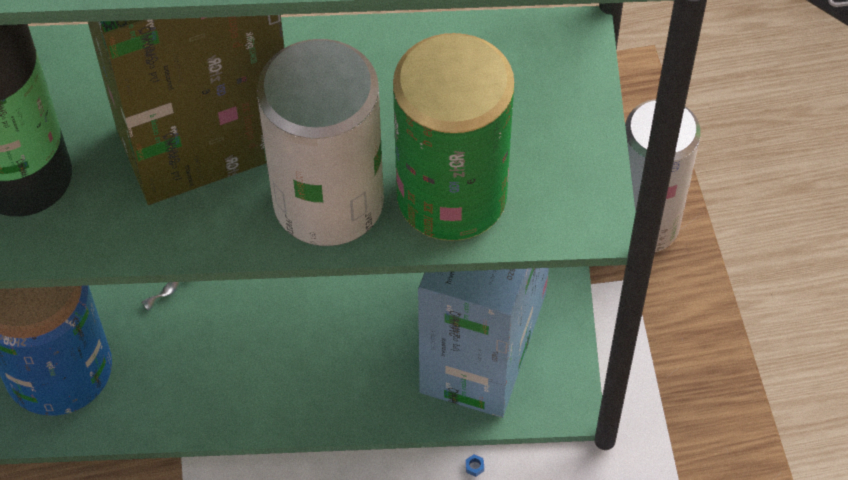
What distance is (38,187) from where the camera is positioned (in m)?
1.063

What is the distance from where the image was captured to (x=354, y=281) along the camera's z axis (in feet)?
4.412

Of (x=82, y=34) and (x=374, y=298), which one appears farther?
(x=374, y=298)

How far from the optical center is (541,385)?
4.266ft

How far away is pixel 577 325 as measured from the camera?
1325mm

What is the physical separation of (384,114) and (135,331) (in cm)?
31.4

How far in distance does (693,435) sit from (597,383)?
0.253 ft

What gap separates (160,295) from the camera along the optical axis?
133.0 centimetres

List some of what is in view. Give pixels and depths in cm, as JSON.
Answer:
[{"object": "jar", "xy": [52, 348], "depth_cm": 120.3}]

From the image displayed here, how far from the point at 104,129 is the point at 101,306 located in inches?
10.01

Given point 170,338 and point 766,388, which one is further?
point 766,388

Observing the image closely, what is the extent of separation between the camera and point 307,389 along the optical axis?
1299 millimetres

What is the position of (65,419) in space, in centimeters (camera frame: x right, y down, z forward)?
(-25.5, 12.8, 128.8)

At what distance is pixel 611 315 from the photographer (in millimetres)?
1339

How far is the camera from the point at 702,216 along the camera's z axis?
1383 millimetres

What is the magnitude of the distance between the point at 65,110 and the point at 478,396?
1.165ft

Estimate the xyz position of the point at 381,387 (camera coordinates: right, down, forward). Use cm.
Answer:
(-3.1, 10.6, 130.0)

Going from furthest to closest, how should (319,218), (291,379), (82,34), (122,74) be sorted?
(291,379) > (82,34) > (319,218) > (122,74)
